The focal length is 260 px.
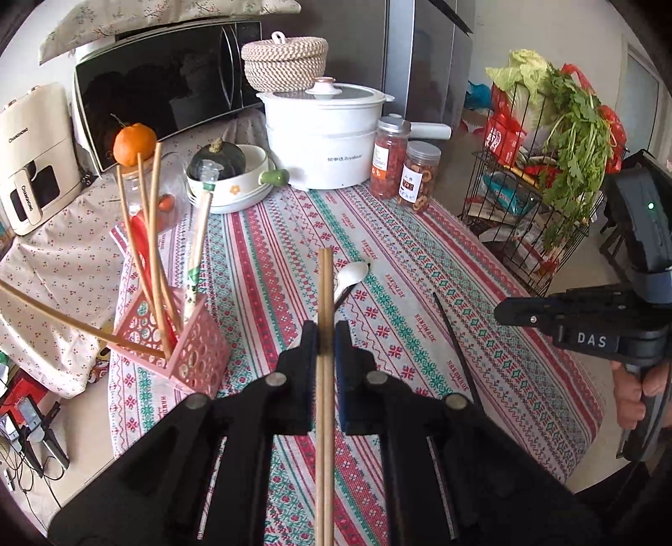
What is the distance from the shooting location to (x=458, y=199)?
1.094 meters

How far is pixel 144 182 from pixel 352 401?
215mm

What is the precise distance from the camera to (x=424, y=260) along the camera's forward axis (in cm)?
35.6

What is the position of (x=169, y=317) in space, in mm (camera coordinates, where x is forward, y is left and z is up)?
(194, 135, -47)

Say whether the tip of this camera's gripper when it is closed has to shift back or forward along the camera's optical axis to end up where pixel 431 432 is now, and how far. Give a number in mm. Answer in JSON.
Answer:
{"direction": "back", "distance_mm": 72}

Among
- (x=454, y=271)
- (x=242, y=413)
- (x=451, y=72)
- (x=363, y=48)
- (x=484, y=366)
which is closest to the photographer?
(x=242, y=413)

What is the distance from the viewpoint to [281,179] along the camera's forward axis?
0.389m

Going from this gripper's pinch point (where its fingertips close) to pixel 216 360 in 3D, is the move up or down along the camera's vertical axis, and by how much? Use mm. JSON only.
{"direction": "down", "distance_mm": 60}

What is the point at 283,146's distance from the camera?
1.350ft

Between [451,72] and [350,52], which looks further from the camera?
[451,72]

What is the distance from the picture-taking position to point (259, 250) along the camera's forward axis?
36.5cm

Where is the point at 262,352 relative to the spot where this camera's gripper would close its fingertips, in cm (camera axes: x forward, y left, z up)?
(13.0, 6.6, -6.0)

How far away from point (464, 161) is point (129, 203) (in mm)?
1779

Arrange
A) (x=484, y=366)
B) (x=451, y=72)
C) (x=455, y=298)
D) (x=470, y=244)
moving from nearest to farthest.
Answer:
(x=484, y=366) → (x=455, y=298) → (x=470, y=244) → (x=451, y=72)

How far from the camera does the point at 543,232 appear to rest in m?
0.373

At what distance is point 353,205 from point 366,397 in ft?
1.311

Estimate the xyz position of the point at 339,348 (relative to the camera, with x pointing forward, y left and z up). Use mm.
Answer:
(96, -6, -33)

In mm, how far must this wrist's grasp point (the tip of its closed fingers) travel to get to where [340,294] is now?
186

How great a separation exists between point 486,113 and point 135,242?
2.796 meters

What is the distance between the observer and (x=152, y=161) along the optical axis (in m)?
0.339

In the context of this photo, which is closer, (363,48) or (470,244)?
(470,244)

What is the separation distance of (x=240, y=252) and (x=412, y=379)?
0.280m

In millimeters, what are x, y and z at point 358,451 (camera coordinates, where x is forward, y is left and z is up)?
(188, -30, -171)

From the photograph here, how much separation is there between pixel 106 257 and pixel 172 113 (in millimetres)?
368

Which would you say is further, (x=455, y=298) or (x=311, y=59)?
(x=311, y=59)

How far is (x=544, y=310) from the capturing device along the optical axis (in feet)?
0.421

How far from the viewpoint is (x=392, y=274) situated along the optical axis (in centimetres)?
33.8
